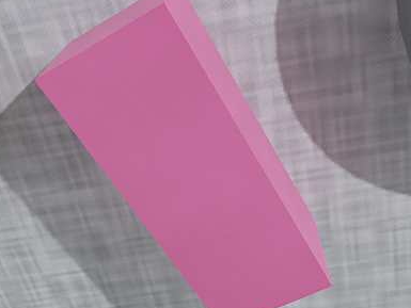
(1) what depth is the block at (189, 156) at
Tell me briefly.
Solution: Depth: 20 cm.
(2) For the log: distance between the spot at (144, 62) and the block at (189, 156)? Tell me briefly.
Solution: approx 4 cm
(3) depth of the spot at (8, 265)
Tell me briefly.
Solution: I'd estimate 29 cm.
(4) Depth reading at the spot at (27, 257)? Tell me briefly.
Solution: Roughly 28 cm.
